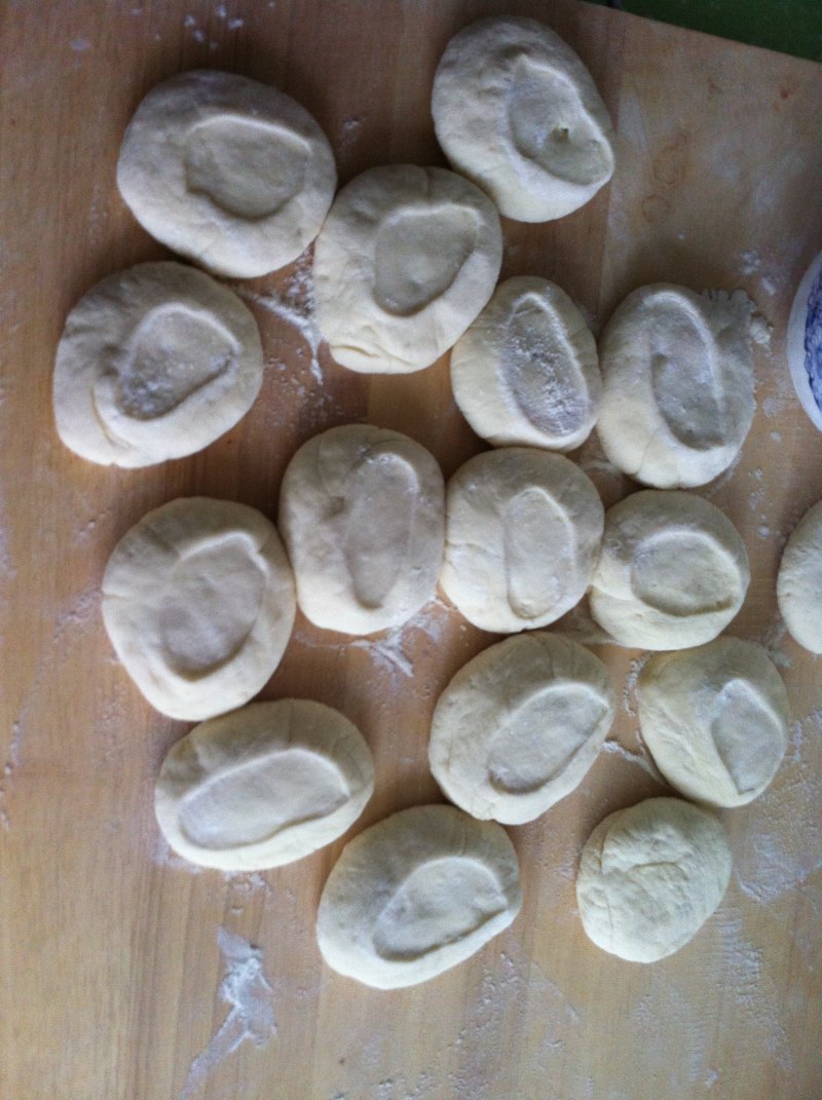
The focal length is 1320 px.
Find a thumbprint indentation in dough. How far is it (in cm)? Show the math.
Location: (262, 799)
Opposite edges: (181, 825), (339, 774)
Apparent size = √((339 − 181)² + (825 − 774)²) = 166 px
Actual size ≈ 6.1 cm
Depth = focal length × actual size / apparent size = 1320 × 6.1 / 166 = 48.5 cm
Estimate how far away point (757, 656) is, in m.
0.543
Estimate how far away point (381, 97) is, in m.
0.491
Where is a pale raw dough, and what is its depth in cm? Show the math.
Location: (199, 604)
Opposite edges: (192, 721), (206, 498)
Apparent size = √((206 − 192)² + (721 − 498)²) = 223 px
Actual size ≈ 7.9 cm
Depth = focal length × actual size / apparent size = 1320 × 7.9 / 223 = 46.8 cm
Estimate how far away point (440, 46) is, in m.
0.492
